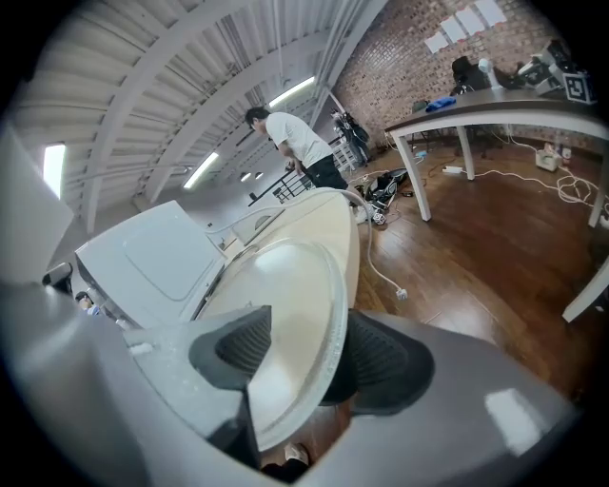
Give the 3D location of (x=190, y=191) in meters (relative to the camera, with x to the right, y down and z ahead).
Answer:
(-3.695, -1.464, 3.595)

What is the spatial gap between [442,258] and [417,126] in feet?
2.352

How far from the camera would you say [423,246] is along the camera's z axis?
2.589ft

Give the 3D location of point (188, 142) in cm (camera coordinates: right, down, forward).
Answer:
(-215.2, -172.7, 181.0)

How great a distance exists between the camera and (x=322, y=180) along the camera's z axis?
1214 millimetres

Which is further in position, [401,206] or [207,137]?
[207,137]

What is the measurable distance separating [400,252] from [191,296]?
1098 mm

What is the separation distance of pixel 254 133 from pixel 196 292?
4793 mm

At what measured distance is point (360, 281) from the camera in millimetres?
956

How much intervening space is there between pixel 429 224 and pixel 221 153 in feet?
16.672

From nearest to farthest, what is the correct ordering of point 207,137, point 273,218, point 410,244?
point 273,218 → point 410,244 → point 207,137

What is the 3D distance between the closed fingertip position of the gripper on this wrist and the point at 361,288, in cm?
91.7

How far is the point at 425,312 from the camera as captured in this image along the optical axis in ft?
1.748

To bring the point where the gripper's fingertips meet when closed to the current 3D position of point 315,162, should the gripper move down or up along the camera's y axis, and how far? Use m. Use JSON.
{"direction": "up", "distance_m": 0.702}

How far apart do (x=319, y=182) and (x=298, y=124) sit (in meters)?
0.540

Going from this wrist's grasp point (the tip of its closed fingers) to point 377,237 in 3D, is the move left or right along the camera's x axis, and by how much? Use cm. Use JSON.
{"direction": "right", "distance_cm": 59.0}

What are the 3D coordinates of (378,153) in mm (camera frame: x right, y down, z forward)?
(1738, -2137, 3081)

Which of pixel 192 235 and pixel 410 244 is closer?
pixel 192 235

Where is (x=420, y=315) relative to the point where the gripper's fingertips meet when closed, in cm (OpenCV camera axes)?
(54.7, 32.2, 43.6)

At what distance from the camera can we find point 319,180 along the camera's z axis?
4.012 ft

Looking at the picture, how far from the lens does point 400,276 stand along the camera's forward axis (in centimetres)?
77.3

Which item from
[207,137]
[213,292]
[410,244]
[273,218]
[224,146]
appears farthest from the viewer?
[224,146]

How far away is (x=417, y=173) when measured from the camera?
724 millimetres

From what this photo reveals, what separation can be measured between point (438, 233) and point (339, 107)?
14.638ft

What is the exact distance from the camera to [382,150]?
3129 millimetres

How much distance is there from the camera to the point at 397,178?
1436mm

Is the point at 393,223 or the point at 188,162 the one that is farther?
the point at 188,162
